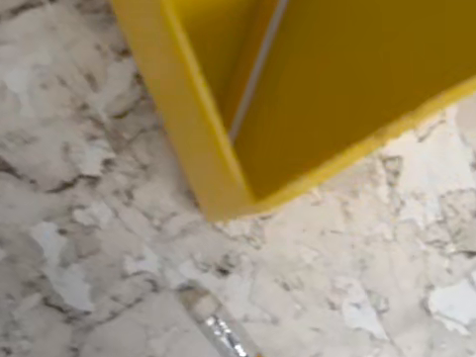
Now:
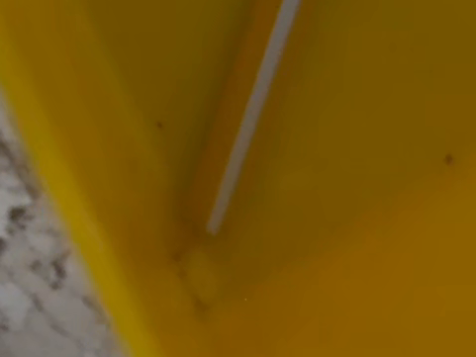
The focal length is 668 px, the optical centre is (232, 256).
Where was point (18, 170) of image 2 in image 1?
[108, 137]
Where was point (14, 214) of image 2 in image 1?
[105, 162]
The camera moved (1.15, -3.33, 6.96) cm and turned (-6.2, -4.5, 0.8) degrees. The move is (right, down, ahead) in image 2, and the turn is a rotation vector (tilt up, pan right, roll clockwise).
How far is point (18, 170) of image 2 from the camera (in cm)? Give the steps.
Match in image 1: (108, 137)
Lens distortion: small, but non-square pixels can throw off triangulation
Depth ≈ 9.2 cm
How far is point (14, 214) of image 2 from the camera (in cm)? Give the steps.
Match in image 1: (105, 162)
Lens distortion: small, but non-square pixels can throw off triangulation
Depth ≈ 9.2 cm
